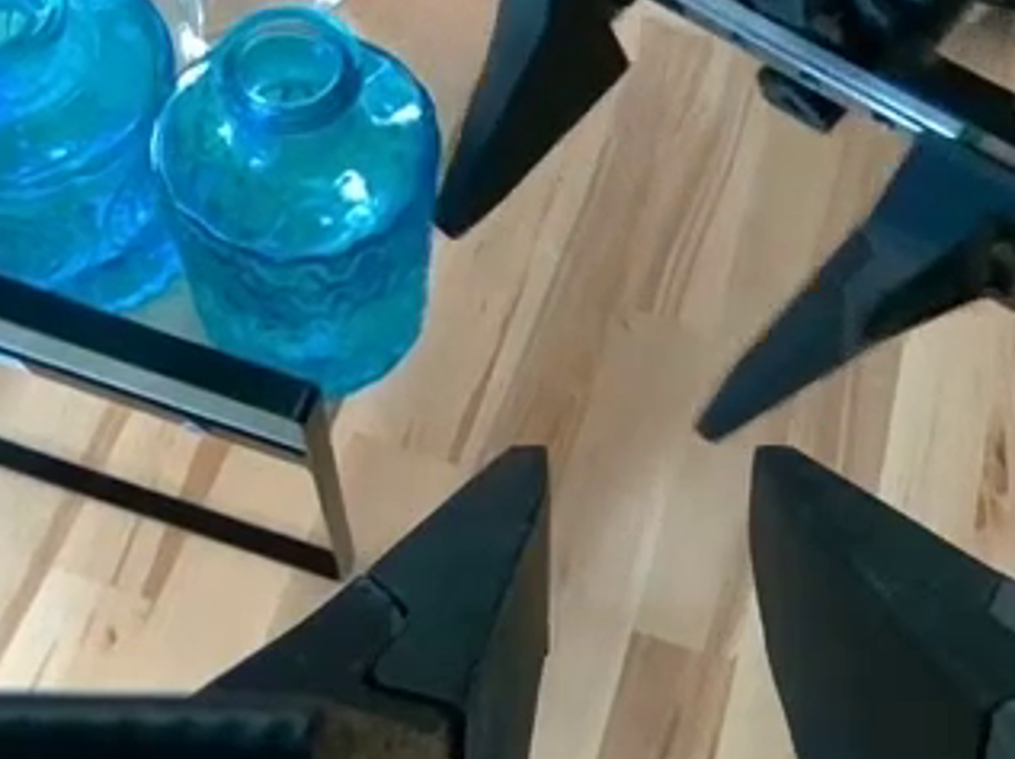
Query: I'm curious how wide the blue vase seen at (296, 145) is. I need it in m. Answer in JSON.
Result: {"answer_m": 0.057}
Query: Checking: how far is the blue vase seen at (296, 145) from my camera right now? I need it in m. Answer in JSON.
Result: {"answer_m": 0.218}
